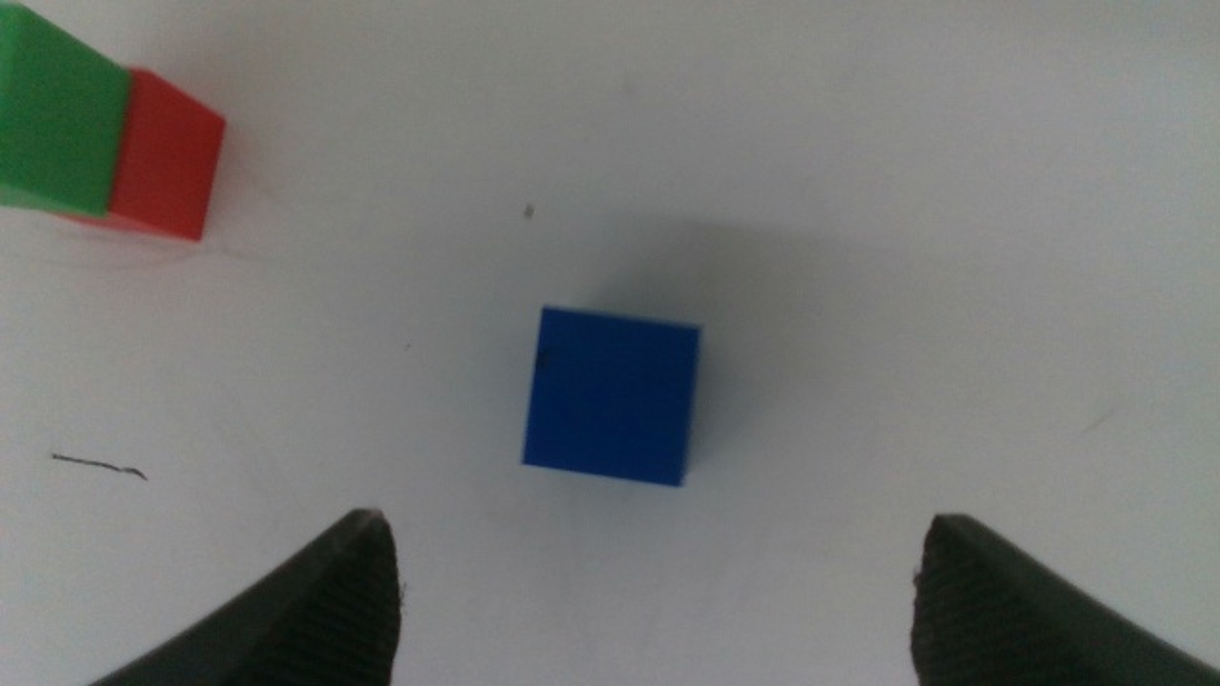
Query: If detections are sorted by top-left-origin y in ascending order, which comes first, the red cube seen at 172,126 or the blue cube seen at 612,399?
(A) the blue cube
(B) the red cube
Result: (B) the red cube
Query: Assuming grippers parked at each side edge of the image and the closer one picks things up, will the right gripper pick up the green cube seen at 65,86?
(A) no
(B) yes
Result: (A) no
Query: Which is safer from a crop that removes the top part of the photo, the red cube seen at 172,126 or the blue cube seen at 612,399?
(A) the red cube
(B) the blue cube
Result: (B) the blue cube
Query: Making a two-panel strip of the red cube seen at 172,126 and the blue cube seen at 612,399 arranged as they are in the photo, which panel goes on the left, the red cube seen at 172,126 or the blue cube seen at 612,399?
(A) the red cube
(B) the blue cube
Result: (A) the red cube
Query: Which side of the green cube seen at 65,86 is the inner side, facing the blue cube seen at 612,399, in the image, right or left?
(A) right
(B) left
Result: (A) right
